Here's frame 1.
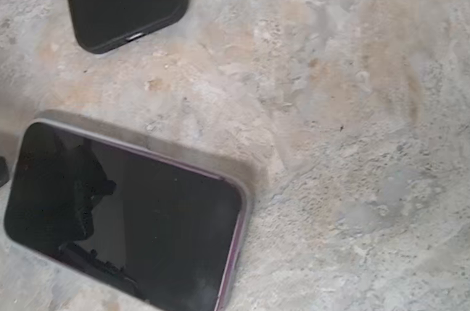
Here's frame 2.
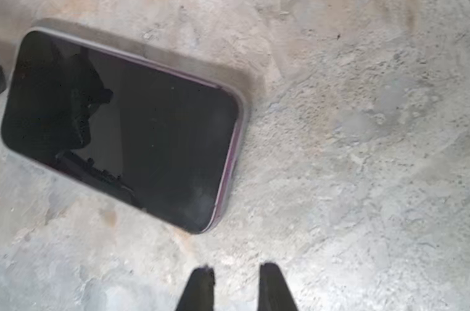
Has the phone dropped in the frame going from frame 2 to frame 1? yes
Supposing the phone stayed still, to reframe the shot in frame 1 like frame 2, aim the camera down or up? down
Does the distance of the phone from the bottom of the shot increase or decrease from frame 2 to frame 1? decrease
